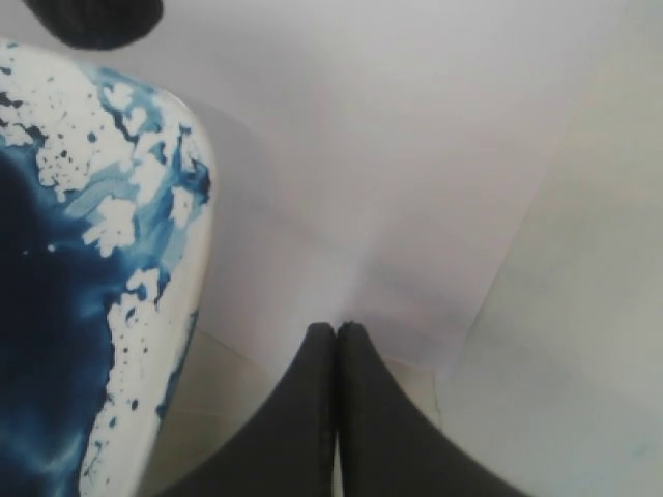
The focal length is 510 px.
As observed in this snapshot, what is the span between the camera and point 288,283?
0.138 meters

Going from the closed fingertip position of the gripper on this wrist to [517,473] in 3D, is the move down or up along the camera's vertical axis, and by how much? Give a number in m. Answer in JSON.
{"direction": "down", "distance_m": 0.025}

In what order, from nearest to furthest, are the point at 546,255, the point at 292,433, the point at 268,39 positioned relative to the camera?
the point at 292,433, the point at 546,255, the point at 268,39

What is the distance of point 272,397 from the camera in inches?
3.31

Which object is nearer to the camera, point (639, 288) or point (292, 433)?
point (292, 433)

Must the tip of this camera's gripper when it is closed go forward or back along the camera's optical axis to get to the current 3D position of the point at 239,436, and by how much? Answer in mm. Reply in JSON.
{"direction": "back", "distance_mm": 47}

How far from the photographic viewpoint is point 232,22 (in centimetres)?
17.8

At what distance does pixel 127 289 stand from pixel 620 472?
12.3 centimetres

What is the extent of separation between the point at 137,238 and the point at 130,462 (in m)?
0.050

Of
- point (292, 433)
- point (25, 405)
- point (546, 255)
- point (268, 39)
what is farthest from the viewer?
point (268, 39)

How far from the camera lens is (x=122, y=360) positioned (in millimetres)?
116

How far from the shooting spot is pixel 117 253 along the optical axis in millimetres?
127

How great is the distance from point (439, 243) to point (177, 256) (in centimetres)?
7.0

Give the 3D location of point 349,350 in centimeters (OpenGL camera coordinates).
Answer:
(0.4, -2.4, -10.0)

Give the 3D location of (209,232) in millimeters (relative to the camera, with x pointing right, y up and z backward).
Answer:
(-27, -1, -114)

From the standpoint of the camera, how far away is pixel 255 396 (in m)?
0.126

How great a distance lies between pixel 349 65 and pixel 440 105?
33 mm

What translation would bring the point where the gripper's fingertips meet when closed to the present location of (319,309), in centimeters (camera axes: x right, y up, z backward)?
(-0.5, 1.0, -1.5)

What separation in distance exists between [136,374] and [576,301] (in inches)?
4.35

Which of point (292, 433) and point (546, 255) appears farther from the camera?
point (546, 255)

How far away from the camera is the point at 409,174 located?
5.99 inches

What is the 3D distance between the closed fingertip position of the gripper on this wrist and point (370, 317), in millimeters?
19

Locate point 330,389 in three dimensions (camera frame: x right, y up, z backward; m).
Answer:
(0.000, -0.028, -0.088)

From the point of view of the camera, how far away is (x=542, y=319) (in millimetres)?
134

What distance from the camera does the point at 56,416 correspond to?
0.116m

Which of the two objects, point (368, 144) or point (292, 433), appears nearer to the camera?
point (292, 433)

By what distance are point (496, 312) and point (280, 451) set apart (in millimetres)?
83
